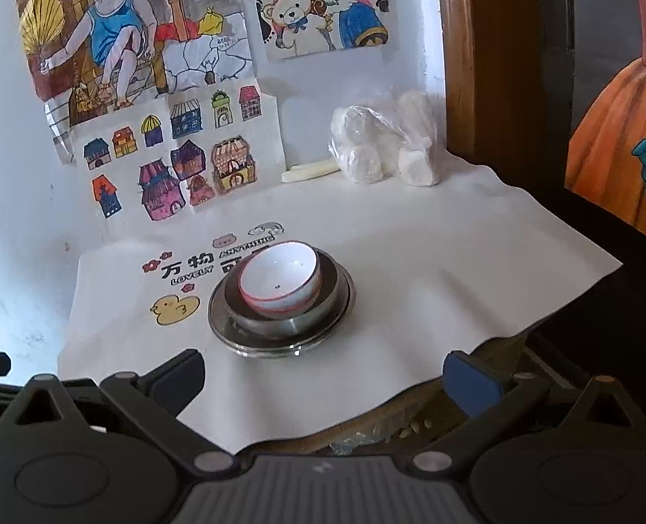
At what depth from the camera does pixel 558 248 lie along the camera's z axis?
1.482ft

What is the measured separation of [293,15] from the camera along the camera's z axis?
56.2 cm

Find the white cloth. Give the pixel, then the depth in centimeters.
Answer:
(419, 266), 46.9 centimeters

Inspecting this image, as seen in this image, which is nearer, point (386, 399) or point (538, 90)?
point (386, 399)

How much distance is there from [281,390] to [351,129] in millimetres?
460

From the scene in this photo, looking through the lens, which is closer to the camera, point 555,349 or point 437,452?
point 437,452

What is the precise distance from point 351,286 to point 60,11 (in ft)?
2.07

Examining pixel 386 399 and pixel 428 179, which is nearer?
pixel 386 399

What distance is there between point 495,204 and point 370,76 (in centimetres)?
35.9

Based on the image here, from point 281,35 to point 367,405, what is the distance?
605mm

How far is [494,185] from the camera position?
0.61m

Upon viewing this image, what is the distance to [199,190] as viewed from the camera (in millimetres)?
668

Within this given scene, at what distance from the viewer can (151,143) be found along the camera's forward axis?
0.58m

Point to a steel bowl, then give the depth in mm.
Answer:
(287,323), 357 mm

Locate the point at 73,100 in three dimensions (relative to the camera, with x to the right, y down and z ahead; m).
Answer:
(-0.421, -0.273, 0.479)

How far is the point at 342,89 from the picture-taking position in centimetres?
67.8

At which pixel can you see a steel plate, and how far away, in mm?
(223,324), 392 mm

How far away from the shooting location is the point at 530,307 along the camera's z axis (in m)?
0.38

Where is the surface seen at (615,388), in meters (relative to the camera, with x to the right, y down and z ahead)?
(0.074, 0.032, 0.068)

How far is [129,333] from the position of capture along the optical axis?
1.439 ft
